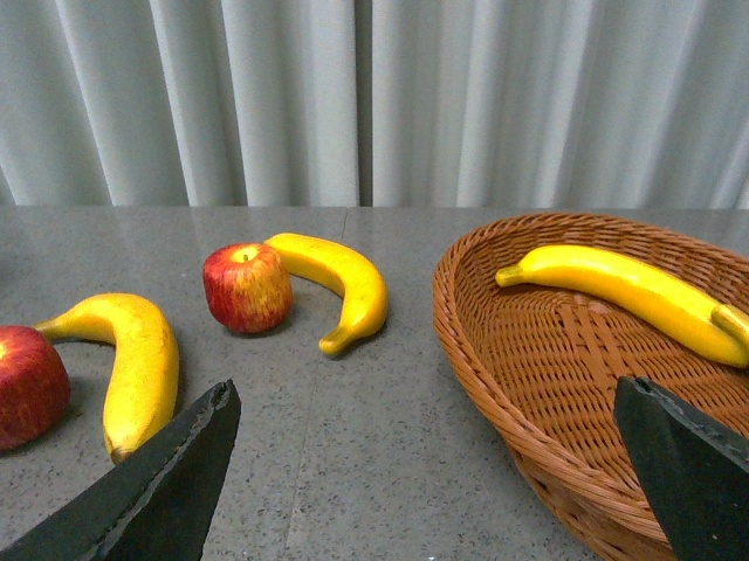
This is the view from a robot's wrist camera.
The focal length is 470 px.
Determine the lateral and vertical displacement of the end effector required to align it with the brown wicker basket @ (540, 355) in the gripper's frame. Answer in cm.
You'd move 11.2 centimetres right and 14.5 centimetres down.

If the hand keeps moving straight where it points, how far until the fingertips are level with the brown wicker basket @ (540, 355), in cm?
Estimated 19.3 centimetres.

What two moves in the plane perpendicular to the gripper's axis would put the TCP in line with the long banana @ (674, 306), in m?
You'd move 0.215 metres right and 0.116 metres down.

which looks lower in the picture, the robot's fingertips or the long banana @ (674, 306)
The robot's fingertips are lower in the picture.

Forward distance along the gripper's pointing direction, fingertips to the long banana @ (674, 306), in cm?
Close to 21.6 centimetres.

